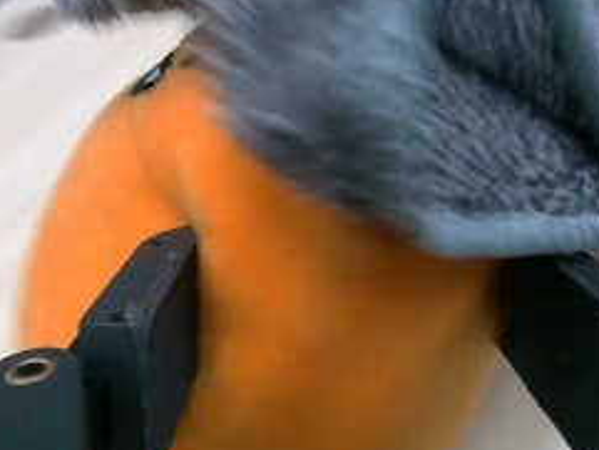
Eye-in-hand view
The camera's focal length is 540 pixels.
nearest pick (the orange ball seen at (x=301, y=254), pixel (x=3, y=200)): The orange ball seen at (x=301, y=254)
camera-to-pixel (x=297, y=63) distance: 68 mm
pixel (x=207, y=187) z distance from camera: 84 mm
